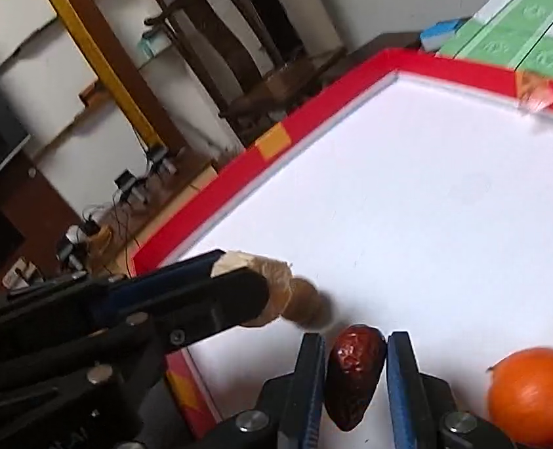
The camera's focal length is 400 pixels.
**Question:** Is a small brown fruit visible?
**Answer:** yep

**Question:** Out of the point at column 187, row 84 and the point at column 416, row 135, which is closer in?
**Answer:** point at column 416, row 135

**Question:** Let me know the depth of the point at column 302, row 318. I need it in inches. Just the number.
**Answer:** 7.1

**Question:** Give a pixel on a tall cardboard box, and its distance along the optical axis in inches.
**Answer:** not in frame

